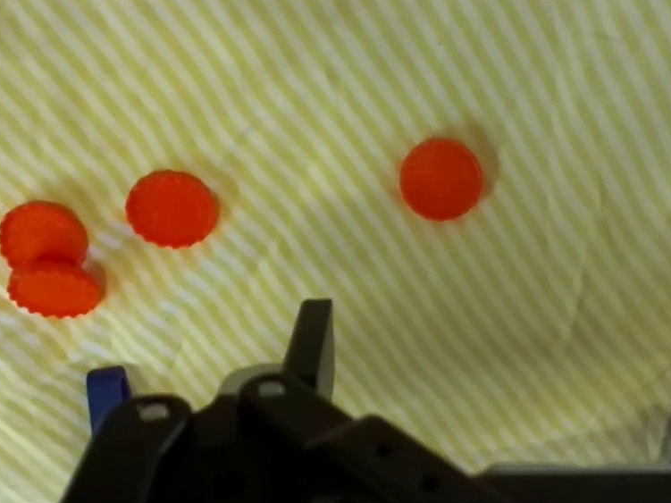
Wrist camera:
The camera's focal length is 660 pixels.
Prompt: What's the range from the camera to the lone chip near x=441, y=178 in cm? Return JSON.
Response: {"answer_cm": 24.5}

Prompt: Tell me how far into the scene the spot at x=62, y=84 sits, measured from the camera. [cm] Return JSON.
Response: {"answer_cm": 23.8}

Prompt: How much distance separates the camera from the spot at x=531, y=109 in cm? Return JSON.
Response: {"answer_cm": 23.6}

